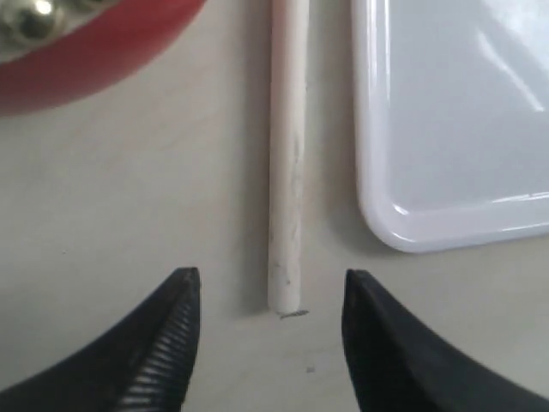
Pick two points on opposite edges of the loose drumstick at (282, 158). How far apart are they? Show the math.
True size: about 1.4 cm
Edge pixels: (269, 158), (303, 158)
Apparent size = 303 - 269 = 34 px
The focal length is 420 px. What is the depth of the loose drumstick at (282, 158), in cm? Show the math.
Distance from the camera = focal length * true size / apparent size = 420 * 1.4 / 34 = 17.3 cm
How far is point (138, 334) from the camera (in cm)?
8.0
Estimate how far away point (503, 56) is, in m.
0.18
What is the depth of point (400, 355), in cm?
7.7
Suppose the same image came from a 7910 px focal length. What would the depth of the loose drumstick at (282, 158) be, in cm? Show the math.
Distance from the camera = focal length * true size / apparent size = 7910 * 1.4 / 34 = 325.7 cm
